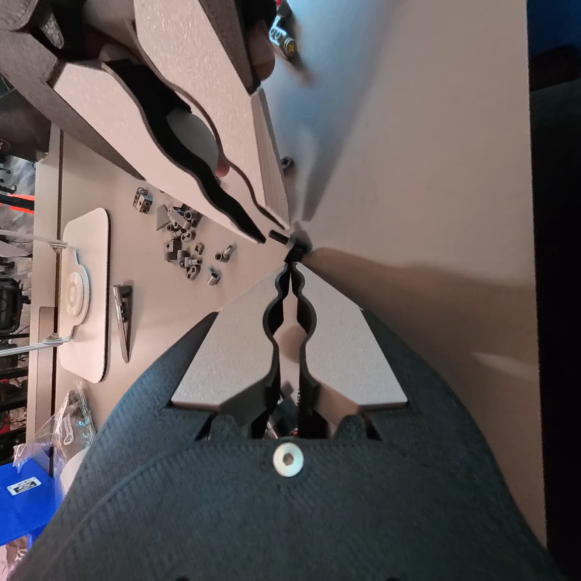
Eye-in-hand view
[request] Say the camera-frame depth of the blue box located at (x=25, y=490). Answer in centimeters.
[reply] 36.5 cm.
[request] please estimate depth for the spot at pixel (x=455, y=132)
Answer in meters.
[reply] Roughly 0.111 m from the viewpoint.
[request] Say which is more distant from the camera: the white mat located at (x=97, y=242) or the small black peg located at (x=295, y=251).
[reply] It's the white mat.
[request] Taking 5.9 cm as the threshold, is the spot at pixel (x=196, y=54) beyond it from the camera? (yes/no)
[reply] Yes.
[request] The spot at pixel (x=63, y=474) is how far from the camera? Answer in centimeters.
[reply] Roughly 28.5 cm from the viewpoint.
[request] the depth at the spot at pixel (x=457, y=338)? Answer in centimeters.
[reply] It's about 10.9 cm away.
